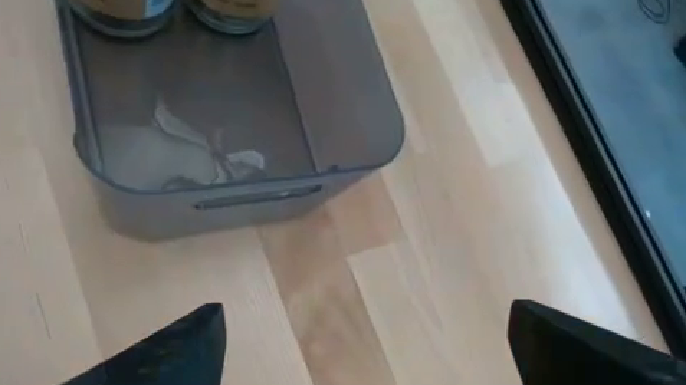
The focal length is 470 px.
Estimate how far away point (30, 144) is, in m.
0.230
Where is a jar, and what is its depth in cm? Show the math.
Pixel: (236, 13)
Edges: (194, 13), (272, 13)
Span in the image = 272 - 194 = 78 px
Actual span ~ 4.5 cm
Distance = focal length * actual span / span in the image = 470 * 4.5 / 78 = 27.1 cm
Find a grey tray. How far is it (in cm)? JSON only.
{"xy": [232, 127], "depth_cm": 27.5}
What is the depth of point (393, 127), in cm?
22.3
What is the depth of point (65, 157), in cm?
23.4
